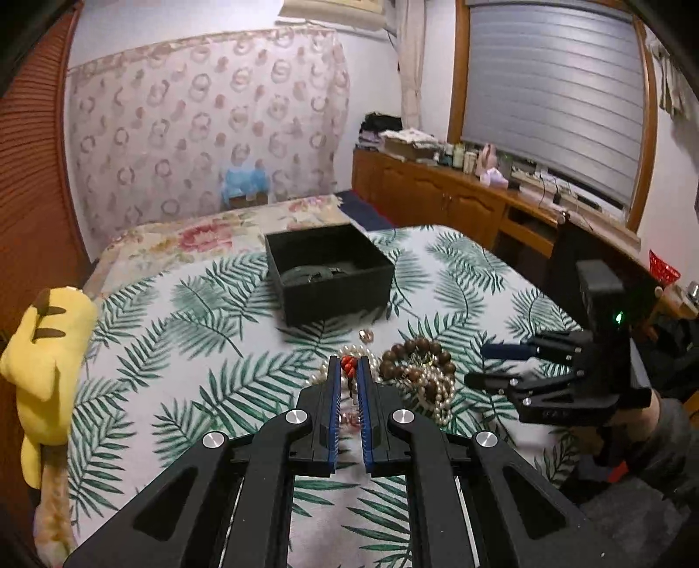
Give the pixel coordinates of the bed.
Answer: x=197, y=232
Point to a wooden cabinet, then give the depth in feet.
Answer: x=459, y=206, 4.7 feet
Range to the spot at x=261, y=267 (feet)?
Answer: approximately 1.2 feet
